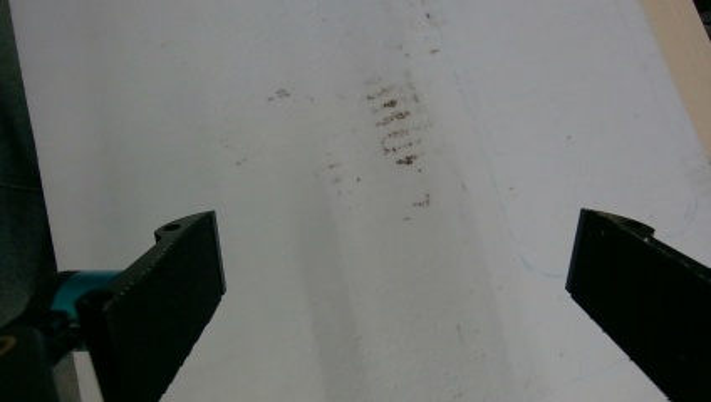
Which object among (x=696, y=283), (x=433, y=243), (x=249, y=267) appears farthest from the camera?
(x=433, y=243)

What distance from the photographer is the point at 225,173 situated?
250 millimetres

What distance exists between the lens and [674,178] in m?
0.308

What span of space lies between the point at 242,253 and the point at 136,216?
7.2 centimetres

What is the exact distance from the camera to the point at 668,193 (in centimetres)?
30.4

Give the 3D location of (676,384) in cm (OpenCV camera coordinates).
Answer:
(6.0, 3.4, 6.7)

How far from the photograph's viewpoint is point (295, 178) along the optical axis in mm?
257

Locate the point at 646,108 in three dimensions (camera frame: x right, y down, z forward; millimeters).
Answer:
(255, -81, 316)

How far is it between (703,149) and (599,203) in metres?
0.121

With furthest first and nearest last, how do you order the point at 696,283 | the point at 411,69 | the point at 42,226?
the point at 42,226
the point at 411,69
the point at 696,283

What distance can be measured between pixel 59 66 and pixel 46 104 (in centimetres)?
2.9

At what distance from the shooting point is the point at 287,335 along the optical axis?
0.784 feet

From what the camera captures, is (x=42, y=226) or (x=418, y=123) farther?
(x=42, y=226)

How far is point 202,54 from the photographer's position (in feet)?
0.859

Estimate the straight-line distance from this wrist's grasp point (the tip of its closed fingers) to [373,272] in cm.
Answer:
14.9

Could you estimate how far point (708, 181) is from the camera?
313 mm

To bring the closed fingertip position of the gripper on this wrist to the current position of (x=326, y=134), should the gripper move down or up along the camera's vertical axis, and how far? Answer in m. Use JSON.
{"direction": "up", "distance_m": 0.054}

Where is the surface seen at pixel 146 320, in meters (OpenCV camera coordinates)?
(-0.039, 0.022, 0.067)

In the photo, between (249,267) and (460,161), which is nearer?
(249,267)

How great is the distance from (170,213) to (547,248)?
27.4 cm

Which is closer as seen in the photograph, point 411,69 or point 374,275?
point 374,275

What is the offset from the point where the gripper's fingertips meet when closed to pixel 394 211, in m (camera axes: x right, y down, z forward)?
(0.020, 0.002, 0.152)

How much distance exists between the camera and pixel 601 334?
274 millimetres

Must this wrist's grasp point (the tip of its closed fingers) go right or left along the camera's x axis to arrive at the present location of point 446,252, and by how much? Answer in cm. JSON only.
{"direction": "right", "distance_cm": 5.8}

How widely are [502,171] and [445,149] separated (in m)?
0.049

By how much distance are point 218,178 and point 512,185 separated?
21.8cm

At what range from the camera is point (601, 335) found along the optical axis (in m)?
0.274
